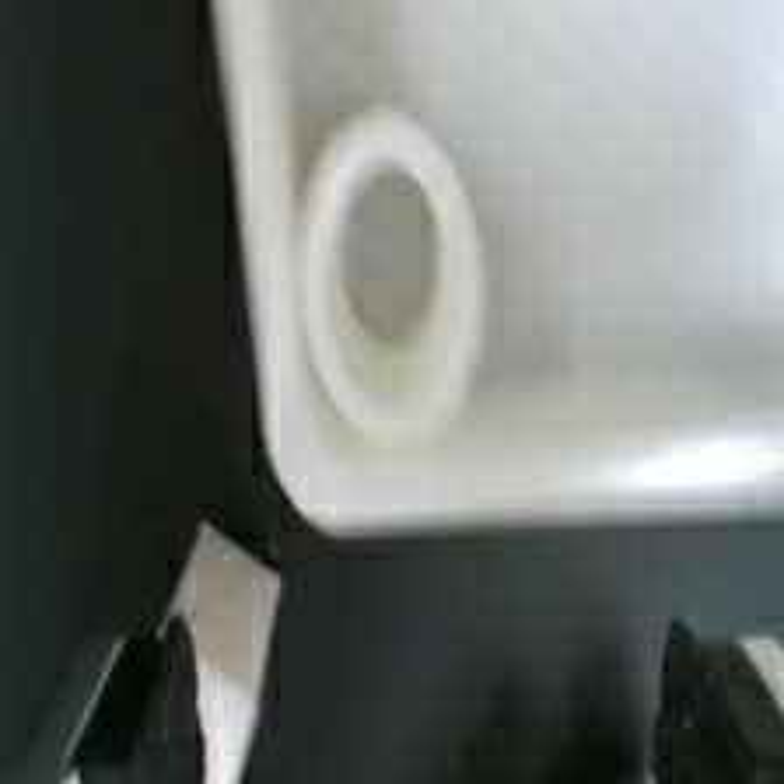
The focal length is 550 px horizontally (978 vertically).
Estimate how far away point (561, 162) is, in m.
0.130
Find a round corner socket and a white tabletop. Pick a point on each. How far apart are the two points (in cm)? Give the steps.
Round corner socket: pixel (386, 274), depth ≈ 13.2 cm
White tabletop: pixel (561, 211), depth ≈ 13.2 cm
Gap across the image ≈ 4.2 cm
Depth gap = 13.2 − 13.2 = 0.0 cm
Total distance = √(gap across the image² + depth gap²) = √(4.2² + 0.0²) = 4.2 cm
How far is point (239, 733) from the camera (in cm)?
12.1
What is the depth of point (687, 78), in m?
0.128
